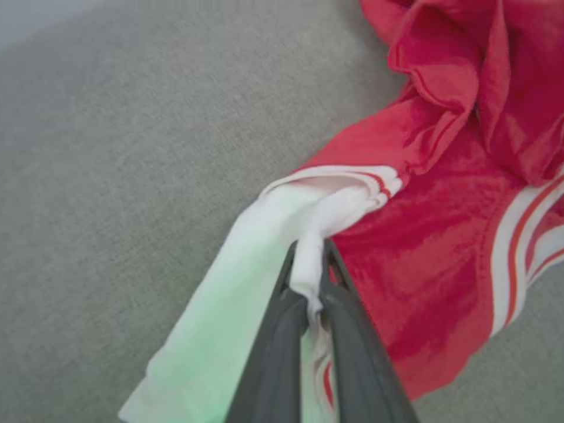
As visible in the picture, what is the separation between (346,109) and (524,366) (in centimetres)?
17.1

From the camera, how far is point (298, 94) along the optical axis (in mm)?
180

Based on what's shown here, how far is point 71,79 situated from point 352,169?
210 mm

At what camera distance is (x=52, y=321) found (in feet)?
0.506

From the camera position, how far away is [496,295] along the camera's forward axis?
128 mm

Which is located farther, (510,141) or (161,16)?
(161,16)

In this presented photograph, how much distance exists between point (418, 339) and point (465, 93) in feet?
0.406

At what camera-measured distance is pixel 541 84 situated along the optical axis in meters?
0.127

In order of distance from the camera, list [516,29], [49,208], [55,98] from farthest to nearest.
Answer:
[55,98], [49,208], [516,29]

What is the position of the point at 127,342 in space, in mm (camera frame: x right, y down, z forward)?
(-74, 63, 147)

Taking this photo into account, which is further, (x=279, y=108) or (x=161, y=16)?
(x=161, y=16)

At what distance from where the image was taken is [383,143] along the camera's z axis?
140 millimetres

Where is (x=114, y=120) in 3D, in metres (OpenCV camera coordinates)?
(-0.105, -0.057, 0.190)

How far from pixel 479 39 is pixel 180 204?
0.190 meters

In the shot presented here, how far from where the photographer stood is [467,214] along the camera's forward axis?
0.141m

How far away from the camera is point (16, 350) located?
0.499 feet

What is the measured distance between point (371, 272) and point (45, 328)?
164 mm

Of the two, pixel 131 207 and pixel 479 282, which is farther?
pixel 131 207

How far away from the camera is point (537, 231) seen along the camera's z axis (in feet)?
0.445

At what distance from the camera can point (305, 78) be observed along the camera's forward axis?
0.184 m

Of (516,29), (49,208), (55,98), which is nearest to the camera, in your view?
(516,29)

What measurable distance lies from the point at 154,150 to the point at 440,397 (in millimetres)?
203

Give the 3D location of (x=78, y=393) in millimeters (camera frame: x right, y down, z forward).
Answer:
(-95, 85, 143)
